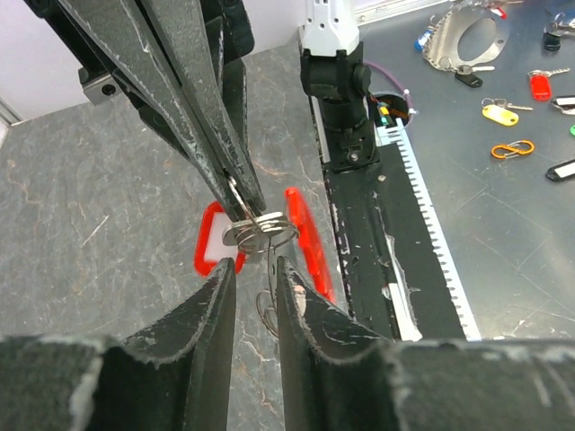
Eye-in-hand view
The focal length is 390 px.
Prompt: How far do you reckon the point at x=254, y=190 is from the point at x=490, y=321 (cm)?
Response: 39.9 centimeters

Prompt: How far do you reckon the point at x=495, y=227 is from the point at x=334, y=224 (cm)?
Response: 19.5 centimeters

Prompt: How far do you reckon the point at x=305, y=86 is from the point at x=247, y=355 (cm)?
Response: 35.9 centimeters

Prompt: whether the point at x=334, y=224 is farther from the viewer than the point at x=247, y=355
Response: Yes

